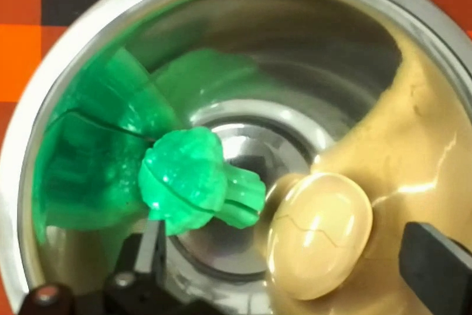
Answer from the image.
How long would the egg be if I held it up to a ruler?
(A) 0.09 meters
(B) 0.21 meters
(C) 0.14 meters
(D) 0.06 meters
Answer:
D
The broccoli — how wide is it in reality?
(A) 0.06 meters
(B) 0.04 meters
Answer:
A
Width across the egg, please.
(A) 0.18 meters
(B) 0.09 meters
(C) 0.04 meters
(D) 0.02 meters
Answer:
C
